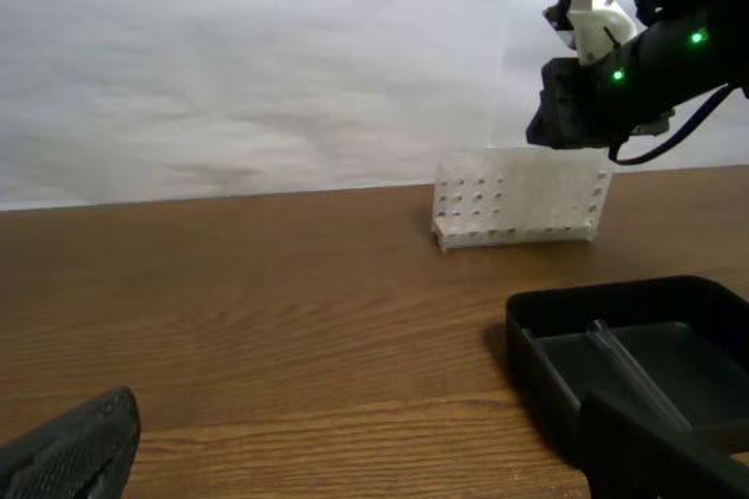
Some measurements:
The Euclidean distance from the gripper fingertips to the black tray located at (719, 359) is 375 mm.
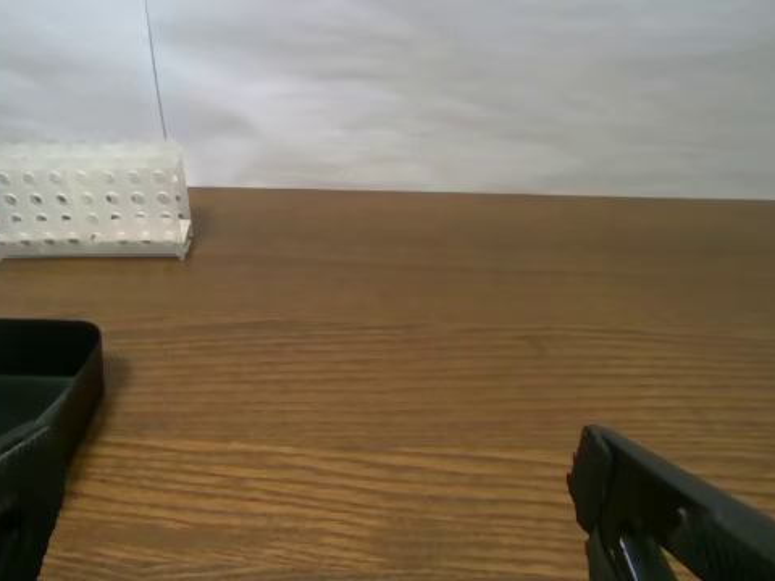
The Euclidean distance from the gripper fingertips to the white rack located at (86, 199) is 422 mm.
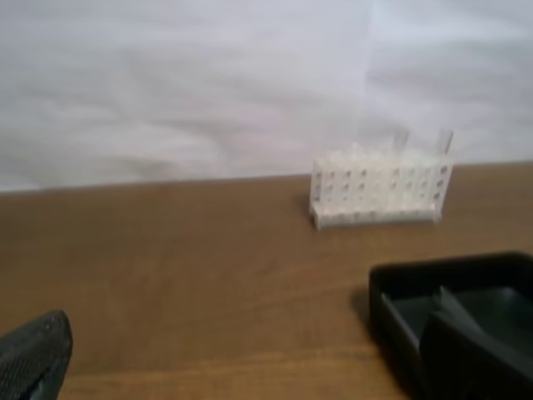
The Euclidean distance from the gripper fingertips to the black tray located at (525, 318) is 375 mm.
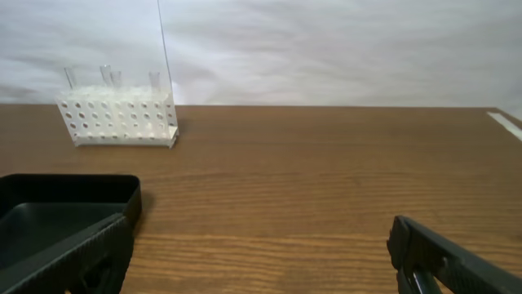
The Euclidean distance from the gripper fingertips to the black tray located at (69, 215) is 344 mm.
